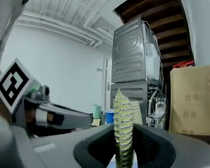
Need depth of the scrubber @ (123, 130) from the camera. 2.7 inches
Need depth of pixel (133, 20) from the camera. 30.1 inches
Need depth of pixel (147, 104) from the camera. 22.0 inches
Need depth of pixel (124, 122) from the camera. 2.8 inches
Need depth of pixel (70, 37) from the camera. 78.0 inches
Need depth of pixel (81, 117) from the camera. 5.2 inches
